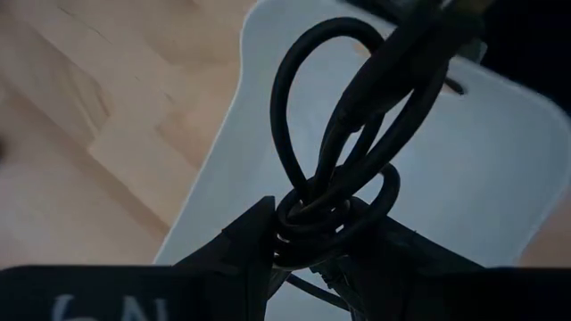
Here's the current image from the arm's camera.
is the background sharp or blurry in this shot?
Blurry, soft focus
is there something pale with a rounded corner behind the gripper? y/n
Yes, there is
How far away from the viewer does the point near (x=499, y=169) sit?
Along the camera's viewing axis, the point near (x=499, y=169) is 7.2 in out.
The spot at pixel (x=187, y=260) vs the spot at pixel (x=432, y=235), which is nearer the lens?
Comparing the spot at pixel (x=187, y=260) with the spot at pixel (x=432, y=235), the nearer to the camera is the spot at pixel (x=187, y=260).
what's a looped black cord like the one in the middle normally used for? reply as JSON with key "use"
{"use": "carrying power or signals between devices"}
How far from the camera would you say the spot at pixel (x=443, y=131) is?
In camera coordinates, the spot at pixel (x=443, y=131) has a depth of 7.4 in.
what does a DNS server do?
It translates domain names into IP addresses.
